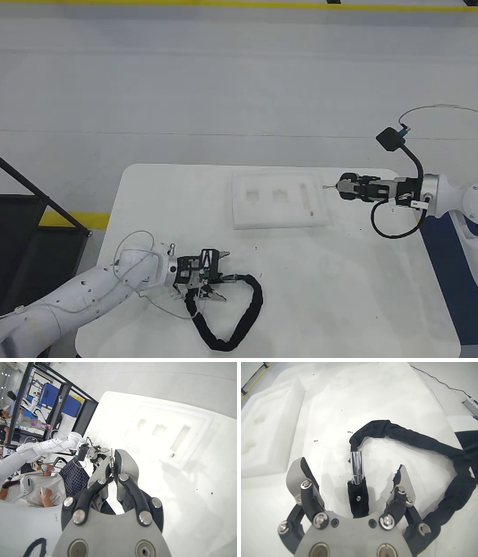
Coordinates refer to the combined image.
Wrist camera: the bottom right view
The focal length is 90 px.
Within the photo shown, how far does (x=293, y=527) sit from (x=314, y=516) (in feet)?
0.067

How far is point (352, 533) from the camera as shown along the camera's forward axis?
0.053m

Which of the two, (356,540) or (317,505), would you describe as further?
(317,505)

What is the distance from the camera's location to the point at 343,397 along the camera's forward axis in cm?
24.7

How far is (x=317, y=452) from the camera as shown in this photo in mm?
189

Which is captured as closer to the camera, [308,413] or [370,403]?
[370,403]

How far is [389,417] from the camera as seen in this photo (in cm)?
19.5

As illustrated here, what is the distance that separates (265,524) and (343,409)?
29.6 cm

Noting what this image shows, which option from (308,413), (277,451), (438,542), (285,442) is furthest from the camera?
(308,413)

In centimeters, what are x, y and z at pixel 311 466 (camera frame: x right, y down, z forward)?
(-8.6, 1.2, 17.8)

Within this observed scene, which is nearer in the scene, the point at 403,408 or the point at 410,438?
the point at 410,438

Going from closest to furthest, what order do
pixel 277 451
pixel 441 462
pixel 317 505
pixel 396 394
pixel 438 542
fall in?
1. pixel 317 505
2. pixel 438 542
3. pixel 441 462
4. pixel 277 451
5. pixel 396 394

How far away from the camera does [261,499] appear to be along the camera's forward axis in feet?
0.537

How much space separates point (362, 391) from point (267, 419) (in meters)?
0.272

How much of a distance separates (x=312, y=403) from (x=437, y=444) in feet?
1.069

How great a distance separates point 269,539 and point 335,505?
133 millimetres

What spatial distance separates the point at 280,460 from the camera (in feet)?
0.576

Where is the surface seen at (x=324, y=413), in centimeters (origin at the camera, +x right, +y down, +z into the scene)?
(-7.9, -12.7, 23.3)

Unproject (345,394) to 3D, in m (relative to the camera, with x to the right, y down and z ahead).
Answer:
(-0.028, -0.192, 0.250)

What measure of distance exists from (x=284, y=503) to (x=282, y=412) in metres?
0.200

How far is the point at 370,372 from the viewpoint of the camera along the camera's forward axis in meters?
0.280

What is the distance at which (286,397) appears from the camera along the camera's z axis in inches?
8.54

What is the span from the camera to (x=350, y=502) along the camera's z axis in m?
0.128
